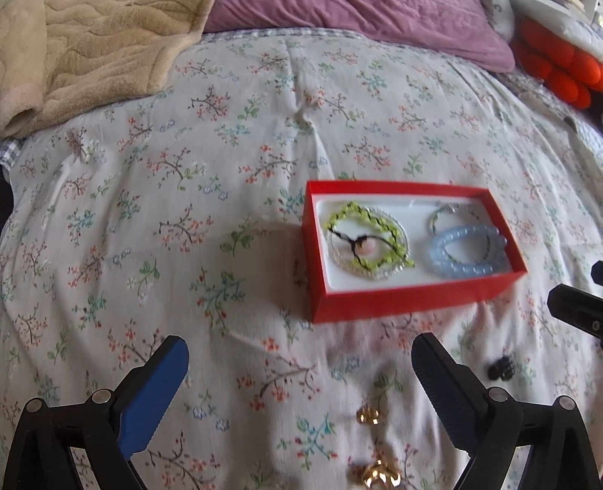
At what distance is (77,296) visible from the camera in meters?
0.20

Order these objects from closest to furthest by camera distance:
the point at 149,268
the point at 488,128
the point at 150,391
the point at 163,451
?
the point at 150,391, the point at 163,451, the point at 149,268, the point at 488,128

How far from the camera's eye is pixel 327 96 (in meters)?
0.32

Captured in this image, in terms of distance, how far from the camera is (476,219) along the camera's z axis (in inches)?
8.56

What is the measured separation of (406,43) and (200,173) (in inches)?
21.89

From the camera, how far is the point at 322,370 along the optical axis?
0.19m

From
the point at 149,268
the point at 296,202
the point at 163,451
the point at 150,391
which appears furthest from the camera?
the point at 296,202

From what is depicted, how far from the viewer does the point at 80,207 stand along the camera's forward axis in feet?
0.86

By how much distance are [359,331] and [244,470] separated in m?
0.14

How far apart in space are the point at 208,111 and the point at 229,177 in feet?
0.45

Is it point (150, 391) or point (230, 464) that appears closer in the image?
point (150, 391)

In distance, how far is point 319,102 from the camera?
31.8 cm

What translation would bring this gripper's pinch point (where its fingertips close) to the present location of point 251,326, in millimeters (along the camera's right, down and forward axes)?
(-36, 18, 60)

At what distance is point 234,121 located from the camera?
0.32 m

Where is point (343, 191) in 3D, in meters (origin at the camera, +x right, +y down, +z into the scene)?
(0.032, -0.048, 0.212)

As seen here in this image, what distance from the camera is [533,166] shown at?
316 millimetres

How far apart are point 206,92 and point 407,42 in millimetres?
472

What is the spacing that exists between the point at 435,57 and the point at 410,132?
29.3cm

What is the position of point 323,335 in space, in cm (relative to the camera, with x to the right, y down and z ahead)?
(1.6, 6.2, 20.2)

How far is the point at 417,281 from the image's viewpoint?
0.620ft

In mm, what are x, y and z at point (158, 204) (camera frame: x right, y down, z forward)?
(-143, -48, 247)

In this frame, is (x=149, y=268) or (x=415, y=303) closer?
(x=415, y=303)

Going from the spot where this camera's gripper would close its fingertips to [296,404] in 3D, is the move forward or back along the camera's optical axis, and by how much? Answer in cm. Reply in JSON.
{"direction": "forward", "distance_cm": 3.9}

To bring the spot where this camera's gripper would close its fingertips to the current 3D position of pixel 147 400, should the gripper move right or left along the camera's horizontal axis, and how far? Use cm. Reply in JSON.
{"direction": "left", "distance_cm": 4.7}

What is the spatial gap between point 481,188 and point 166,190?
311mm

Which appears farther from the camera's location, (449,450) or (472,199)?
(472,199)

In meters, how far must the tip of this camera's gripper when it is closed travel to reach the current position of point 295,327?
0.07
